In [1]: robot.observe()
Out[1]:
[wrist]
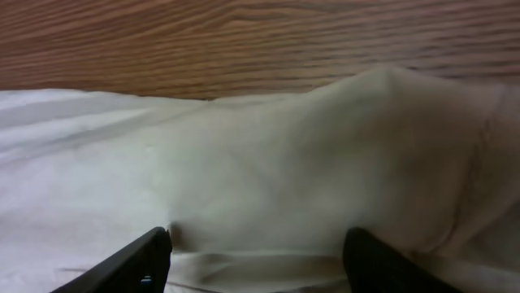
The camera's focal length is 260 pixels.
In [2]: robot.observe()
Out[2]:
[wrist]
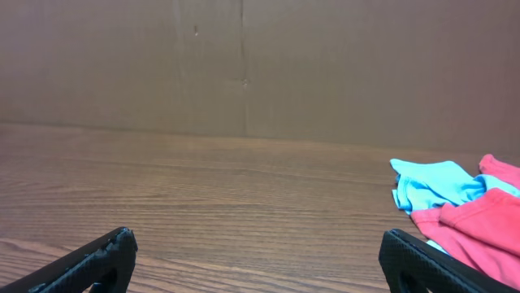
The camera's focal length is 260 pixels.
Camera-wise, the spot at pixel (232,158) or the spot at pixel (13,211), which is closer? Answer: spot at pixel (13,211)
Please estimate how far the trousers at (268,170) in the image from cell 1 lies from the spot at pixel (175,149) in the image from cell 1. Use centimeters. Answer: 5
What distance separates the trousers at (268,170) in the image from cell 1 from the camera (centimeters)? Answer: 11
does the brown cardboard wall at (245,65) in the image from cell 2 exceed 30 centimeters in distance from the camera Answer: yes
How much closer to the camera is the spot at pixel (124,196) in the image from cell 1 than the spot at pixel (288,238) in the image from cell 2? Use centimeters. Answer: 21
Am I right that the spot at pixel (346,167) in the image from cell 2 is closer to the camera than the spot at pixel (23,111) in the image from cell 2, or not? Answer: yes
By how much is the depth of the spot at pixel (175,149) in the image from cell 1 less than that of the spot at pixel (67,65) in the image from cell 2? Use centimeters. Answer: 51
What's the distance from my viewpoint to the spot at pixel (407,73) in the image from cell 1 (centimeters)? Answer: 9
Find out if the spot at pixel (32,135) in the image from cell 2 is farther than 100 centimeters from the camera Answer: no
